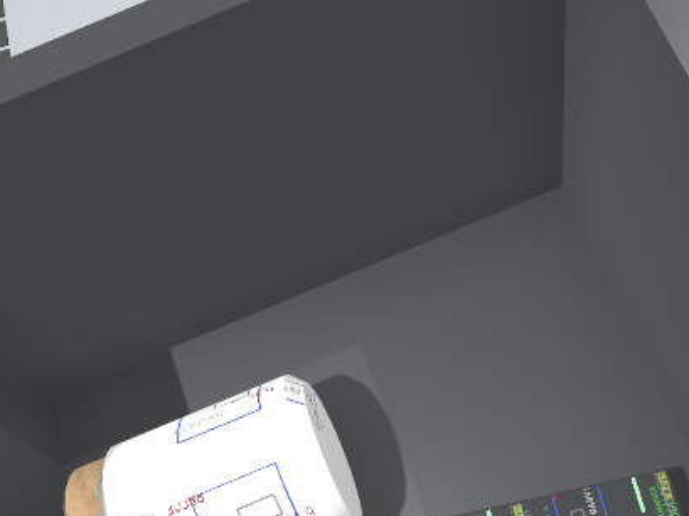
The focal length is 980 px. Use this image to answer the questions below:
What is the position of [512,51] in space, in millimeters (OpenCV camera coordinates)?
(60, -74, 351)

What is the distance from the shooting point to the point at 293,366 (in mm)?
471

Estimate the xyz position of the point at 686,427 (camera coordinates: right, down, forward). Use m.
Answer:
(0.147, 0.073, 0.411)

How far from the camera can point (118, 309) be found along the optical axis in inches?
16.87

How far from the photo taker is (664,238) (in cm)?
32.9

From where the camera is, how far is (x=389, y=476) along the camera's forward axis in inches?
17.45

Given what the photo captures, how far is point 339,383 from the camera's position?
1.520 feet

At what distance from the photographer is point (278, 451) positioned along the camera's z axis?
38.0cm

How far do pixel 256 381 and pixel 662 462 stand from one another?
191mm

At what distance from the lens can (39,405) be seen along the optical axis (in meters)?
0.479

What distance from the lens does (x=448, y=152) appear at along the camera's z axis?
0.404 metres

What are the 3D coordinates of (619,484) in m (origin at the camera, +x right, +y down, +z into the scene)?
(0.111, 0.092, 0.389)

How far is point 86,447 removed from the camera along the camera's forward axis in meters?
0.477
